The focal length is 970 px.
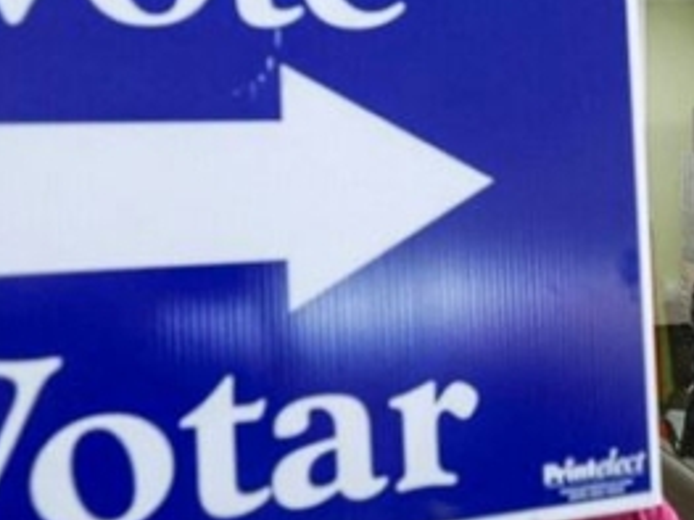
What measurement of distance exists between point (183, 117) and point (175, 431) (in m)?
0.22

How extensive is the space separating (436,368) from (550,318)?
98 mm

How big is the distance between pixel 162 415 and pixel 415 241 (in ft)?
0.69

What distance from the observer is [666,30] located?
612 centimetres

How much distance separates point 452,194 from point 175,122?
21cm

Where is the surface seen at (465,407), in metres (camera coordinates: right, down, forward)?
(0.09, 0.11, 0.76)

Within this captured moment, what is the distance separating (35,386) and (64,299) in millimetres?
58

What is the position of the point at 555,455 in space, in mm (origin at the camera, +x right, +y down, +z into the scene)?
(165, 153, 766)

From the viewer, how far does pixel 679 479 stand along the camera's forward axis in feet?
16.0

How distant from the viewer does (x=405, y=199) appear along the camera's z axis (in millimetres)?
747

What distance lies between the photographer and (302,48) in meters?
0.73

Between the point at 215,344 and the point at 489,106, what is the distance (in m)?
0.27

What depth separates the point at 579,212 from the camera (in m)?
0.77

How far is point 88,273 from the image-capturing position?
0.72 meters

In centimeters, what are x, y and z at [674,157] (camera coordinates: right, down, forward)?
(221, -69, 629)

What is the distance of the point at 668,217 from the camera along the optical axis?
615cm

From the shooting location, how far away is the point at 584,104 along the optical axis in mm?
763

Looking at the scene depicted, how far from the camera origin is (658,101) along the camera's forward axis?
628 cm
